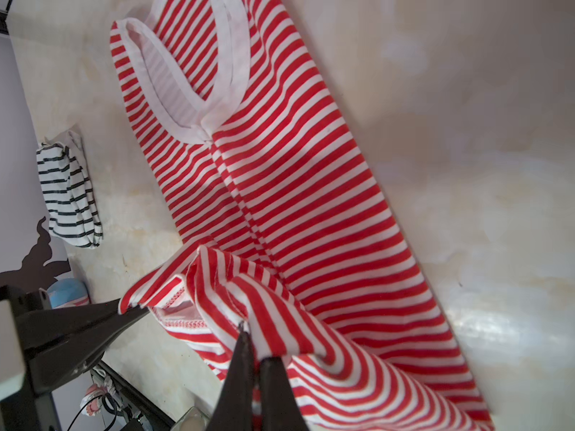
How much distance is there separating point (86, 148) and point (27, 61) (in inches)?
10.16

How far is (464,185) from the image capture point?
0.433 ft

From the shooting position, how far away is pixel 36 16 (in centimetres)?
33.0

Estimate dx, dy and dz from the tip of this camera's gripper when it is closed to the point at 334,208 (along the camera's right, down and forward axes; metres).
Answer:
(0.041, -0.051, 0.058)

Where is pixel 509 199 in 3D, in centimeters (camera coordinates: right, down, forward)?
(10.1, -0.7, 12.6)

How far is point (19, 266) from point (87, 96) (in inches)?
17.59

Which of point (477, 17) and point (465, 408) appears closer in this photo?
point (477, 17)

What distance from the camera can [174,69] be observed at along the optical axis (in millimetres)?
193

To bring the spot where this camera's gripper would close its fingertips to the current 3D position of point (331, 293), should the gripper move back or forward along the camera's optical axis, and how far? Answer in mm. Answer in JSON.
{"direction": "forward", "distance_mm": 69}

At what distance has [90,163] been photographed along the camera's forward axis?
0.34 metres

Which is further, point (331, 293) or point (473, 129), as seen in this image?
point (331, 293)

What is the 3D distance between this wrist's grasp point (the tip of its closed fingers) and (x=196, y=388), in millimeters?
301

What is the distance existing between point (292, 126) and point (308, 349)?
0.12 m

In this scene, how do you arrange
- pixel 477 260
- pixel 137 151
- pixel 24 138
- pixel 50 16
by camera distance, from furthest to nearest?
pixel 24 138, pixel 50 16, pixel 137 151, pixel 477 260

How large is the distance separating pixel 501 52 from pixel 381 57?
0.158 feet

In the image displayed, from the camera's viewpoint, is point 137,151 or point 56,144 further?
point 56,144

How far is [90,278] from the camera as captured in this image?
447mm

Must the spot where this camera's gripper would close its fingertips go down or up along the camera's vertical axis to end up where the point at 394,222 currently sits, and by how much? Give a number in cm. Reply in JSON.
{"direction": "up", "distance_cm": 4.4}

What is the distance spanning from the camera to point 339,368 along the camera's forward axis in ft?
0.34

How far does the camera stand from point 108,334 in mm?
164

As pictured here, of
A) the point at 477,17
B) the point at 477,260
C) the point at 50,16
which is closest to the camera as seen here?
the point at 477,17

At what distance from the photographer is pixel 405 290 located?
149 millimetres

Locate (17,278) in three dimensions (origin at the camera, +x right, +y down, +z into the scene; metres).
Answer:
(-0.598, 0.131, 0.467)

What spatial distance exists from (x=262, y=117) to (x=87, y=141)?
334 mm

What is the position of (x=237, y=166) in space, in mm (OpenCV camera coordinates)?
(-39, -34, 175)

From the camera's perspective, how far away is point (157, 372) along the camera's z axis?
14.61 inches

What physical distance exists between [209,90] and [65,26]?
0.31m
